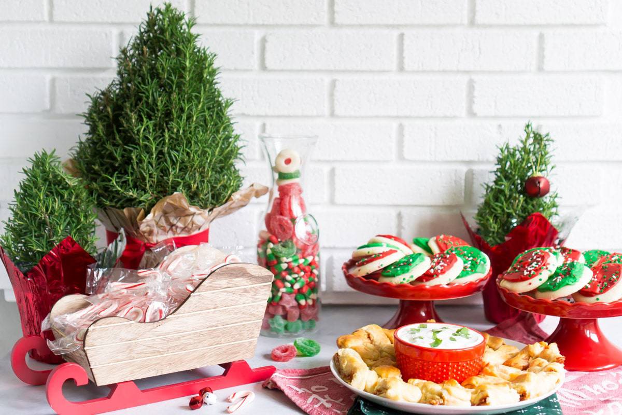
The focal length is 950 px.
> Let me know the depth of the red foil pot wrapper seen at (x=506, y=256).
1.34 meters.
> How far off is the cookie with sprinkles seen at (x=529, y=271) from whoever took this picture?
Somewhere near 1.17 meters.
> Of the red ramekin seen at (x=438, y=359) and the candy-filled glass vase seen at (x=290, y=239), which is a longer way from the camera?
The more distant is the candy-filled glass vase.
